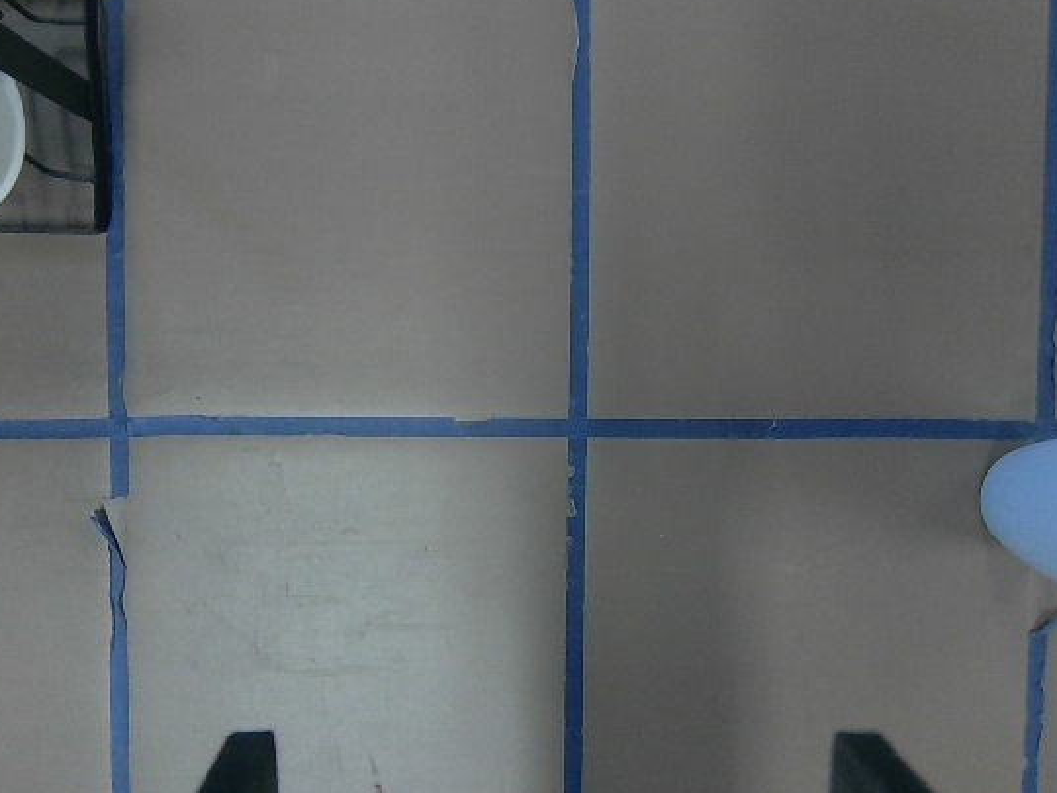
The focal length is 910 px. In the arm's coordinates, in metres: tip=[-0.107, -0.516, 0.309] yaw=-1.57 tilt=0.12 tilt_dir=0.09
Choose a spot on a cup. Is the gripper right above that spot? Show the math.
Cup: at (1046, 512)
Where the gripper would land: (513, 542)
Gap right in the image ≈ 0.234 m
Gap up in the image ≈ 0.019 m
Image right, in the arm's axes = (cos(yaw), sin(yaw)) = (cos(-1.57), sin(-1.57)) = (0.001, -1.000)
Image up, in the arm's axes = (-sin(yaw), cos(yaw)) = (1.000, 0.001)
Move = gap right × image right + gap up × image up = 0.234 × (0.001, -1.000) + 0.019 × (1.000, 0.001) = (0.019, -0.234) m
Goal = tip + move = (-0.107, -0.516) + (0.019, -0.234) = (-0.088, -0.750) m
Length of the move = √(0.019² + (-0.234)²) = 0.235 m
Lined up (within 0.02 m)? 0.235 ≥ 0.02, so no
